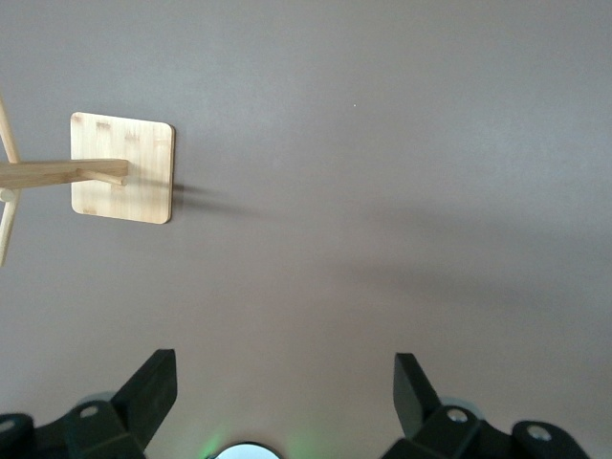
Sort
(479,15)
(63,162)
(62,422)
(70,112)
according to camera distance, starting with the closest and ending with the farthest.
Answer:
(62,422), (63,162), (479,15), (70,112)

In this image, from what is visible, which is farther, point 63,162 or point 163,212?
point 163,212

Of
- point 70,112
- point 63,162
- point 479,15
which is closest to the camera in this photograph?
point 63,162

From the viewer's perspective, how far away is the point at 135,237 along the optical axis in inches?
24.36

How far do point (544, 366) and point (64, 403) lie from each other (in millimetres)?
878

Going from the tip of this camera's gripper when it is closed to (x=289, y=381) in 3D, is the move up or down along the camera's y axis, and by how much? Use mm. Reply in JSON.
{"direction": "down", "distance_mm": 203}

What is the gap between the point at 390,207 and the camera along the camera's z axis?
59.6 centimetres

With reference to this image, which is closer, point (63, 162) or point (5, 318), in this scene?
point (63, 162)

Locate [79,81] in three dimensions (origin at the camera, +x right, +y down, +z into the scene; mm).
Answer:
(-355, -236, 570)

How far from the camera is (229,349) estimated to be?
65.6 centimetres

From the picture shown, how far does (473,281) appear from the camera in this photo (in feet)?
2.026

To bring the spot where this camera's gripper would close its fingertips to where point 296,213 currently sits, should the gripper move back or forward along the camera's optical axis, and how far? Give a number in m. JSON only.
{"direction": "forward", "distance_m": 0.438}

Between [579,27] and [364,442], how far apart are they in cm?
76.3

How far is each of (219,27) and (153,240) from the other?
351 millimetres

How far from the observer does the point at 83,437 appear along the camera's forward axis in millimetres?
92

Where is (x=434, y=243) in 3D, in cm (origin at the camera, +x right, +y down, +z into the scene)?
(20.6, 1.6, 60.6)

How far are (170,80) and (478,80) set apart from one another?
1.534 feet

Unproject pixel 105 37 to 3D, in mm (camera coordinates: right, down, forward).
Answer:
(-308, -296, 556)

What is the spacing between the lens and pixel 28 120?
0.583m

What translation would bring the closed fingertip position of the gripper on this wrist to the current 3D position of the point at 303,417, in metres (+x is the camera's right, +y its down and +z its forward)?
(0.000, 0.277, 0.516)

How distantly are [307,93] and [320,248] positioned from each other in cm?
24.4

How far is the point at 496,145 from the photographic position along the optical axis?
572mm

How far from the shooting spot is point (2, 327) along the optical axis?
0.660 meters

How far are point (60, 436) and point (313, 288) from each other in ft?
1.753

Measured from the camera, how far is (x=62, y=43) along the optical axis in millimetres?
559

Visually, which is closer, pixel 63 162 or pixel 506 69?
pixel 63 162

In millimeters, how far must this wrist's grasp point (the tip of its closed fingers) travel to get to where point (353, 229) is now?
454
